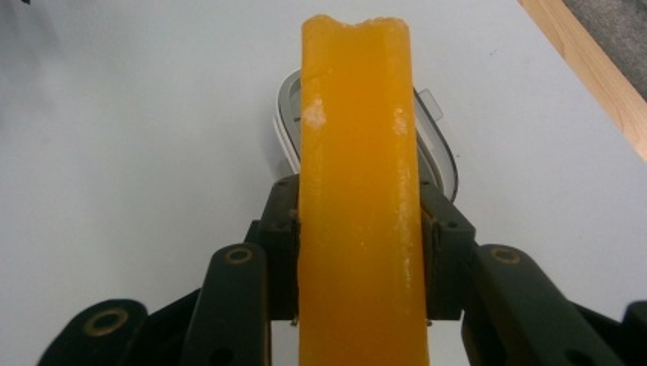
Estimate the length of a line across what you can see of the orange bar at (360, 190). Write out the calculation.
Physical size: about 3.0 cm
Opposite edges: (299, 192), (418, 189)
Apparent size = sqrt((418 - 299)^2 + (192 - 189)^2) = 119 px
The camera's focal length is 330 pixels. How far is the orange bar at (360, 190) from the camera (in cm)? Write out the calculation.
Distance from the camera = focal length * physical size / apparent size = 330 * 3.0 / 119 = 8.3 cm
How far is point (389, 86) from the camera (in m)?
0.087
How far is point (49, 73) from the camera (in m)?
0.263
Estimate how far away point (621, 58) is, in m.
0.936
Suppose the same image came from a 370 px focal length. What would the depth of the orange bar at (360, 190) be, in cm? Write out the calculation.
Distance from the camera = focal length * physical size / apparent size = 370 * 3.0 / 119 = 9.3 cm
